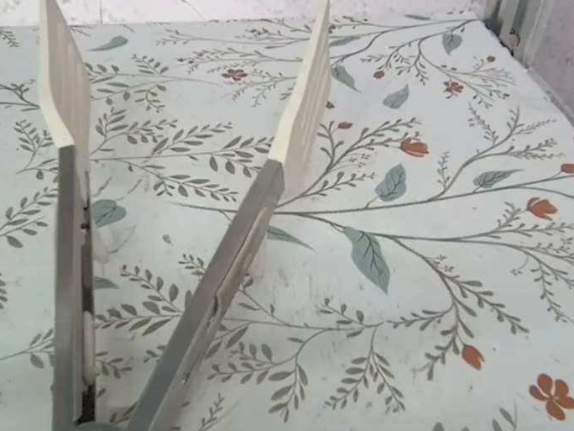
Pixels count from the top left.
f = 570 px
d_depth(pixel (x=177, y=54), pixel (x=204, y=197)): 4in
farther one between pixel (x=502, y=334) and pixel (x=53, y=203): Pixel (x=53, y=203)
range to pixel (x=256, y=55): 15in
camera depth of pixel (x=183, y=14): 18in
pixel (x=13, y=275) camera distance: 10in
